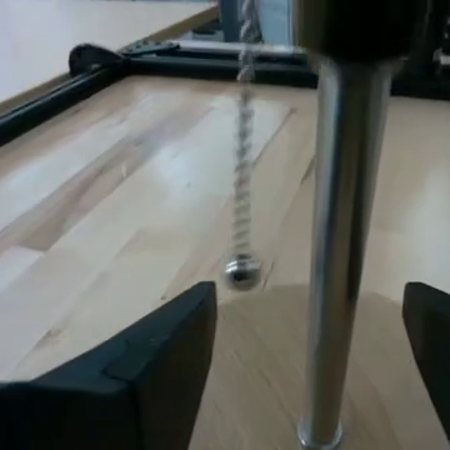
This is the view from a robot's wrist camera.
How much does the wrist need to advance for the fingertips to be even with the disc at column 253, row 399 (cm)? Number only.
4.7
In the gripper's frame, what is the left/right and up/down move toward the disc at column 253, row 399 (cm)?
left 2.0; down 7.8
